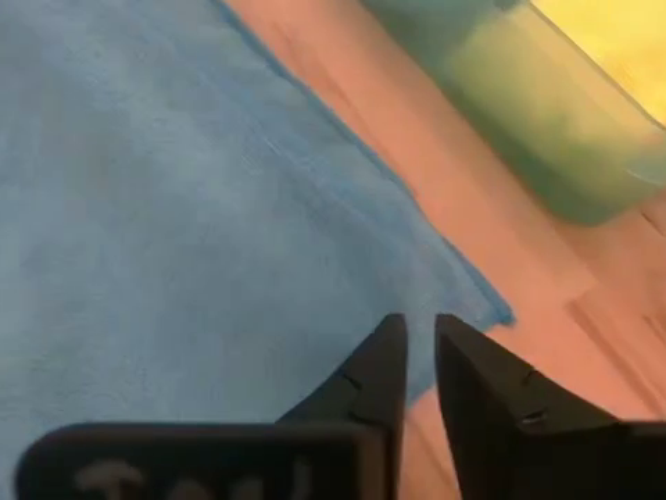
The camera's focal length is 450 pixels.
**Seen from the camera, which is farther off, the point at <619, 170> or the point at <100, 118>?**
the point at <100, 118>

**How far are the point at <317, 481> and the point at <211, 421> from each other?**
4.9 in

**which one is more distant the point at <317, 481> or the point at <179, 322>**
the point at <179, 322>

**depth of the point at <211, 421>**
5.9 in

